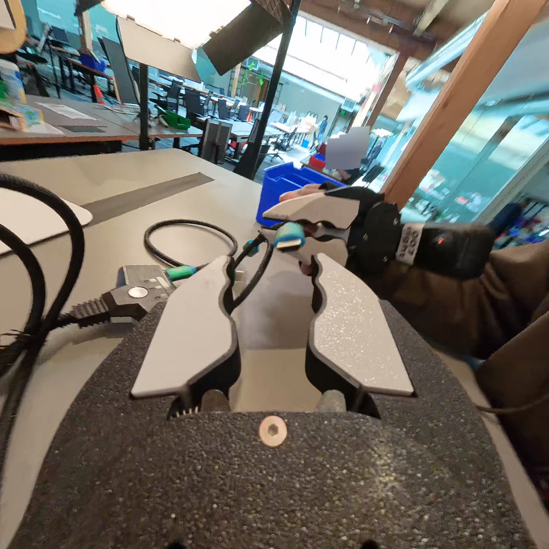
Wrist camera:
Identify the one closer to the camera: the point at [13, 264] or the point at [474, 281]. Use a full sentence.
=> Depth-wise, of the point at [13, 264] and the point at [474, 281], the nearer is the point at [13, 264].
For my depth test, please say which of the point at [517, 479] and the point at [367, 298] is the farther object. Use a full sentence.
=> Of the point at [517, 479] and the point at [367, 298], the camera is farther from the point at [517, 479].
Which of the point at [32, 312] and the point at [254, 485] is at the greater distance from the camera? Use a full sentence.
=> When the point at [32, 312] and the point at [254, 485] are compared by camera distance, the farther is the point at [32, 312].
does the point at [255, 528] exceed 7 cm in distance from the camera
=> no
Quick check: how far is the point at [474, 281] from the point at [32, 312]? (Unit: cm) Use a full sentence.
=> Going straight from the point at [474, 281] to the point at [32, 312] covers 47.4 cm.
